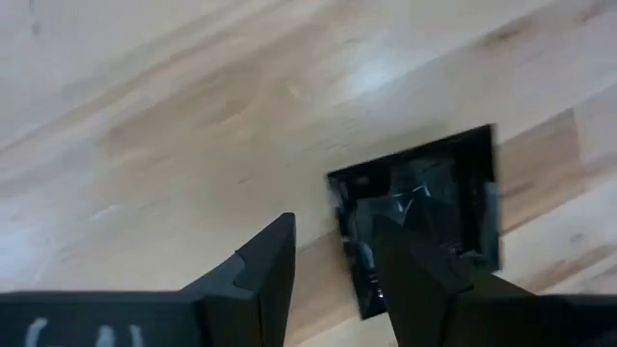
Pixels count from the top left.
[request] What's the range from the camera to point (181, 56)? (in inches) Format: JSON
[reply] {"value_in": 3.8}
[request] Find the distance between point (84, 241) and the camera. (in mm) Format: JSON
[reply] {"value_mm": 106}
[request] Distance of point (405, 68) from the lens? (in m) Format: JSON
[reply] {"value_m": 0.112}
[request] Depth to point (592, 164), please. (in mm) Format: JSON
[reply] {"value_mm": 142}
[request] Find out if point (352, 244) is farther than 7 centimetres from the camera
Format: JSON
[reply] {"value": true}
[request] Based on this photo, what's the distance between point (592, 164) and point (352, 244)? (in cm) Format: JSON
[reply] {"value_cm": 11.9}
